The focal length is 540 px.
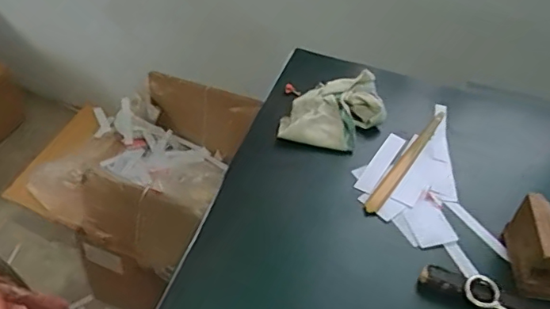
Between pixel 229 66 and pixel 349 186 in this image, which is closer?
pixel 349 186

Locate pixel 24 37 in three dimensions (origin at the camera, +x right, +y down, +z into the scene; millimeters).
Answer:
(-736, -343, 1594)

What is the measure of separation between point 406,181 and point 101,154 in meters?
0.806

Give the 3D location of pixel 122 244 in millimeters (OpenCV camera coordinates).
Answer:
(-299, 176, 1064)

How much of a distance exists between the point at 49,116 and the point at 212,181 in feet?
2.380

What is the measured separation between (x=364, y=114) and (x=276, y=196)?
16.7cm

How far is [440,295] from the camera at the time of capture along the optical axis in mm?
532

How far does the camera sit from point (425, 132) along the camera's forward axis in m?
0.702

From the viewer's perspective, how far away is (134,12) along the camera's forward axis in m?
1.480

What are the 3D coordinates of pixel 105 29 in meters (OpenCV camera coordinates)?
(-0.469, -0.346, 1.507)

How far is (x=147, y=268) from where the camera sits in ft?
3.520

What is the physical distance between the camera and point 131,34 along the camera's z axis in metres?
1.495

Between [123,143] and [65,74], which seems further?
[65,74]

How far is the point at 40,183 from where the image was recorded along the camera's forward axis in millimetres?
1032

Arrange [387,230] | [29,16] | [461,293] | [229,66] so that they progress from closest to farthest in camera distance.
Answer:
[461,293], [387,230], [229,66], [29,16]

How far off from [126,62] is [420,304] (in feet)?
4.025

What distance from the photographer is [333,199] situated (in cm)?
61.0

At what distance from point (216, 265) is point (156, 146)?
75.3 cm

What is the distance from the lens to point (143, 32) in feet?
4.862

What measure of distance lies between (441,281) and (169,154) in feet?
2.783

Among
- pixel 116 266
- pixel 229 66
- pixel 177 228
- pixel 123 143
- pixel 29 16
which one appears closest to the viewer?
pixel 177 228

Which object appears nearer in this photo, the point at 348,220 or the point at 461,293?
the point at 461,293

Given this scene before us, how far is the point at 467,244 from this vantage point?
1.907 ft
